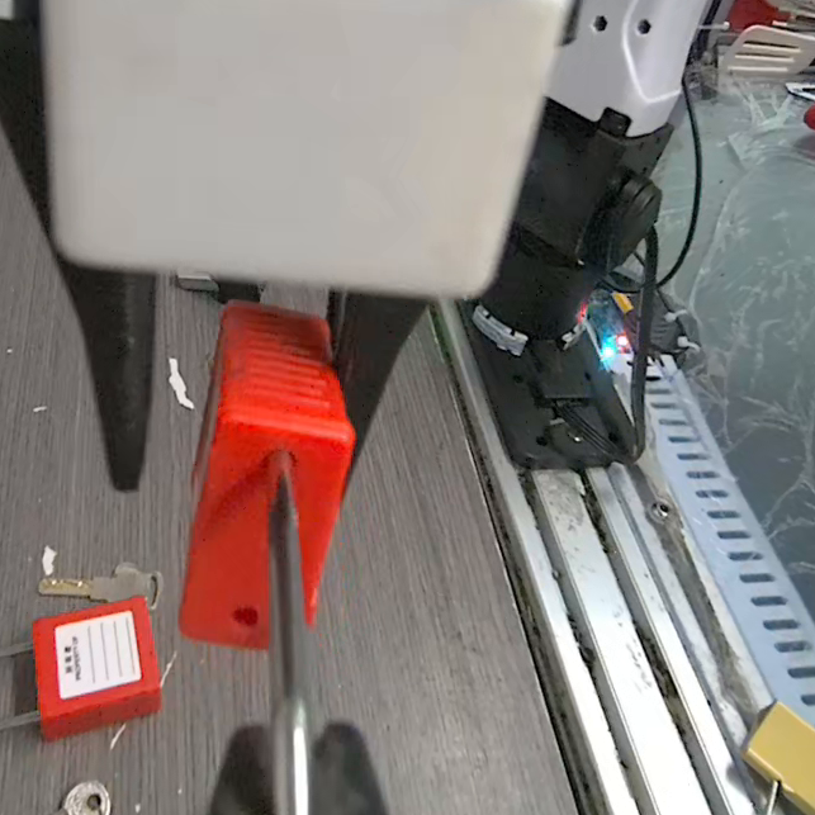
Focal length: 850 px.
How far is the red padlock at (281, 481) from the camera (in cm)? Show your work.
Physical span ≈ 2.1 cm
Edge pixels: (199, 468), (344, 491)
Span in the image = √((344 - 199)² + (491 - 468)²) = 147 px
Depth = focal length × physical span / span in the image = 850 × 2.1 / 147 = 12.1 cm
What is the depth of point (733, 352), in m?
0.52
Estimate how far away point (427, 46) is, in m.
0.06
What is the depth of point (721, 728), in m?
0.36
